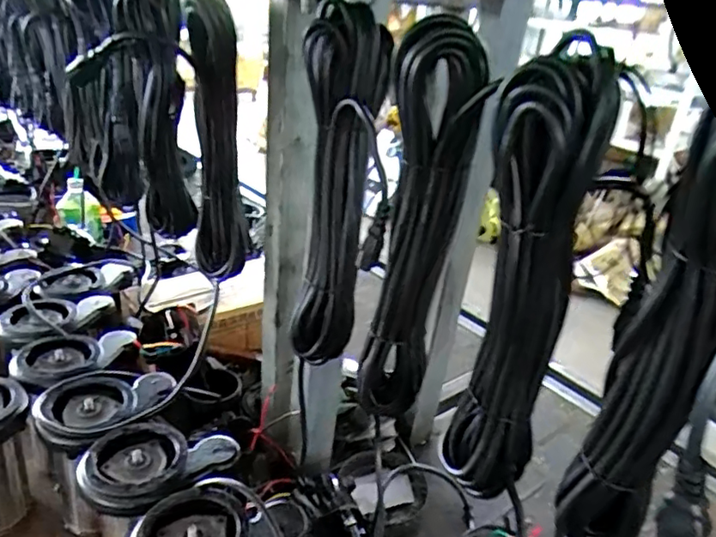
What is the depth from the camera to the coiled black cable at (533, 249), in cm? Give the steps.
Edge pixels: (571, 56), (462, 486)
Actual size parallel to the image plane ≈ 31.8 cm
Size in pixels = √((571 - 462)² + (486 - 56)²) = 444 px
Focal length ≈ 590 px
Distance = focal length · actual size / size in pixels = 590 · 31.8 / 444 = 42.3 cm
